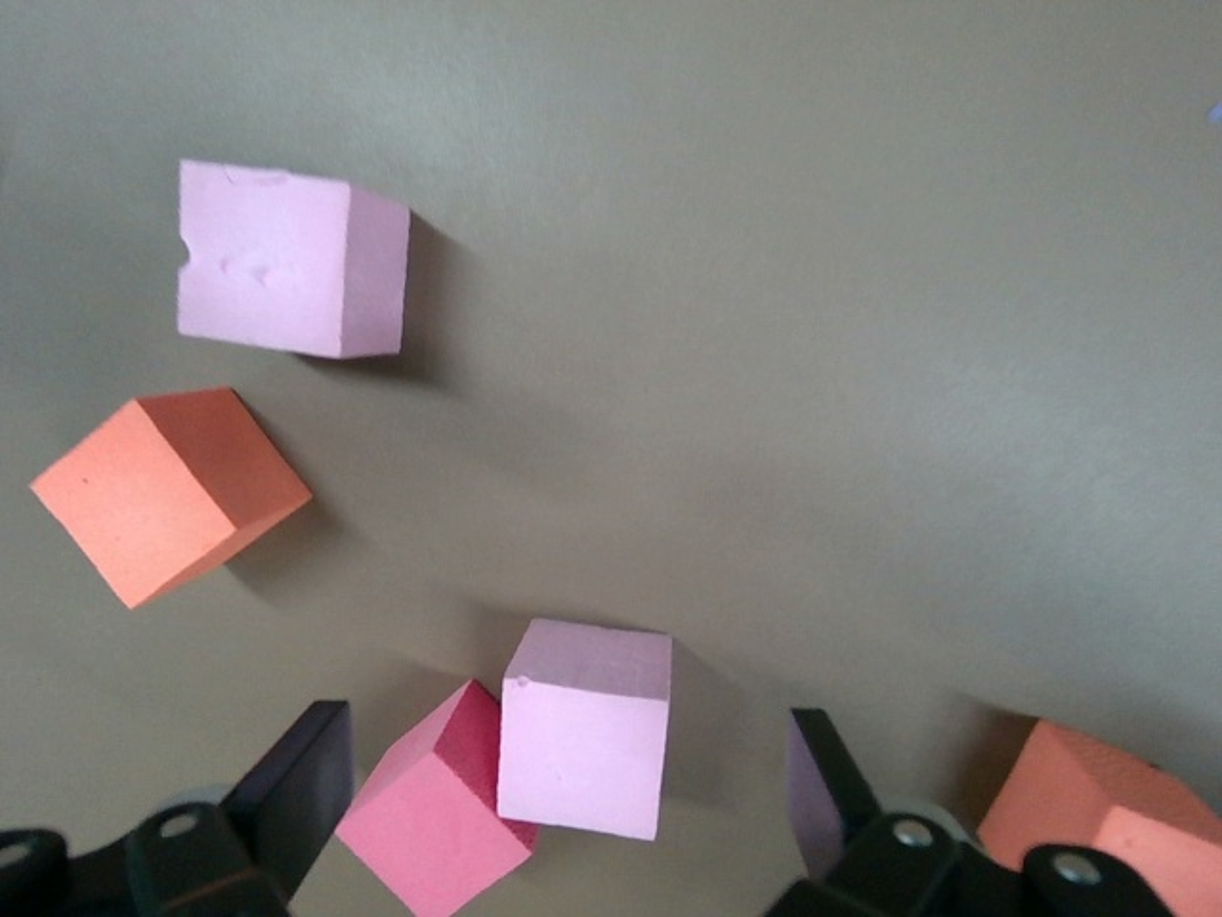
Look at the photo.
The real width of the pink cube is roughly 7.8 cm.
The camera sees the pink cube at a depth of 25.7 cm.
